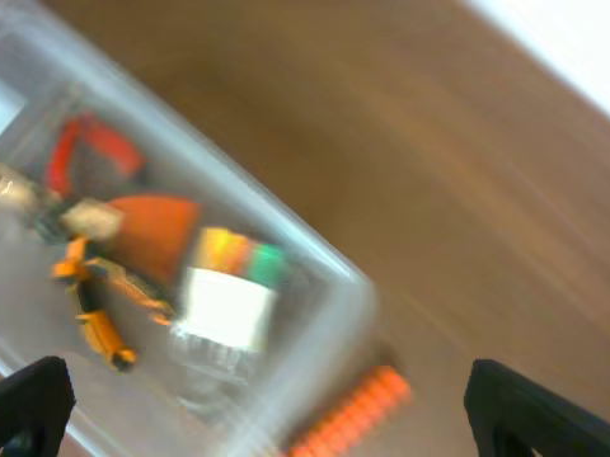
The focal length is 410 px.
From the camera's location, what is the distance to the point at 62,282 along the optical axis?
0.342 metres

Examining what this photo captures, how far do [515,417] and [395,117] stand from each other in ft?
1.080

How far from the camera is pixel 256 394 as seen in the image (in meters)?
0.343

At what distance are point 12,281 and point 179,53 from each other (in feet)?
0.837

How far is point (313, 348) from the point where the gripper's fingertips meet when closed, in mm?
265

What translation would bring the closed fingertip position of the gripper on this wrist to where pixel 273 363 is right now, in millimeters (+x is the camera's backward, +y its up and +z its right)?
(-252, -79, -17)

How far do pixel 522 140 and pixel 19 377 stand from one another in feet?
1.347

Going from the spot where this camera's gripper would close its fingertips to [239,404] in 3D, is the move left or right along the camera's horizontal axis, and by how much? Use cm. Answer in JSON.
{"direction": "left", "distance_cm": 4.6}

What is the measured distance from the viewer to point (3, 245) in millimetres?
341

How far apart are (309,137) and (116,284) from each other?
214 millimetres

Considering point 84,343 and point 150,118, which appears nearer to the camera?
point 84,343

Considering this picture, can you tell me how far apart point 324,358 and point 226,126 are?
0.220 m

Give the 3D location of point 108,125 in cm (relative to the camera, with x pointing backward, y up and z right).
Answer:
(-35.7, 9.4, -17.8)

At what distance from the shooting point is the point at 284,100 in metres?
0.373

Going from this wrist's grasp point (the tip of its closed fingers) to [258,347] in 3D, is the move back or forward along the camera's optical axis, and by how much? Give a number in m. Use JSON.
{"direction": "forward", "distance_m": 0.251}

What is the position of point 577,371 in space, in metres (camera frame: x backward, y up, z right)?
(-0.364, -0.119, 0.225)

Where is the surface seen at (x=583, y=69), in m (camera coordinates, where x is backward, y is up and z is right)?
(-0.389, 0.142, 0.246)

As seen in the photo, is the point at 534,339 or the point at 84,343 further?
the point at 534,339

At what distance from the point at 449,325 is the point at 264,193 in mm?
193

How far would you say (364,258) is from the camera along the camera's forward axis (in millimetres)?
362

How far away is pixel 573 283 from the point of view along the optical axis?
1.221ft

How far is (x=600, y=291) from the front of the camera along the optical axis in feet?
1.223

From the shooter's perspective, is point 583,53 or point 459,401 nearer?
point 459,401

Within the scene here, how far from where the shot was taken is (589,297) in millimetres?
371

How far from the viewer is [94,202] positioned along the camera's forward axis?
1.136ft
